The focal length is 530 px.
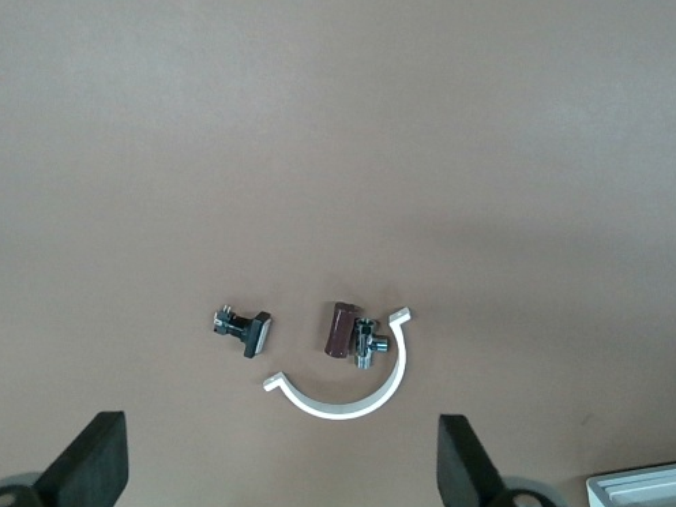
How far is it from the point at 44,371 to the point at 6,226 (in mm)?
190

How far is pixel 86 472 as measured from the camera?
123 mm

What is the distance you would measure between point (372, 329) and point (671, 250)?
361mm

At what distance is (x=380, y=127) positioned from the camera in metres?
0.599

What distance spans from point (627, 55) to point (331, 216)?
37.0 cm

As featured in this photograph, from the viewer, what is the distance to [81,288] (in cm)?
63.8

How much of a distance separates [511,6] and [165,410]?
0.632 meters

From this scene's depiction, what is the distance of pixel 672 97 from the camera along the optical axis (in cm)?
59.4

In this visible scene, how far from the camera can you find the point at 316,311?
0.644m

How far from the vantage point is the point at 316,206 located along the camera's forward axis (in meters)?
0.618

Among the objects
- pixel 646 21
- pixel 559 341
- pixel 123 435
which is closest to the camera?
pixel 123 435

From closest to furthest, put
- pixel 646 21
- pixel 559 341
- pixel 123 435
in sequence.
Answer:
pixel 123 435 → pixel 646 21 → pixel 559 341

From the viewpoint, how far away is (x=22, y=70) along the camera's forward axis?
22.96 inches

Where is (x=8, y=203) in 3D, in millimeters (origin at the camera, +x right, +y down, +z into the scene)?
(-398, -60, 615)

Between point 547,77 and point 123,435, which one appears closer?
point 123,435

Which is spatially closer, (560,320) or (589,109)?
(589,109)

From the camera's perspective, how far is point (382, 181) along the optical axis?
0.612 meters

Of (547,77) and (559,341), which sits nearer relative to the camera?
(547,77)

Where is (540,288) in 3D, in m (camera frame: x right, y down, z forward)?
(0.240, 0.041, 0.640)

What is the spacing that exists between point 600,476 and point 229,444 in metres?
0.477

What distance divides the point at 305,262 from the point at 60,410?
0.379m

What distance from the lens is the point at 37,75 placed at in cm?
58.4

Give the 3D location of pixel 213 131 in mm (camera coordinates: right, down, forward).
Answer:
(-144, -140, 599)
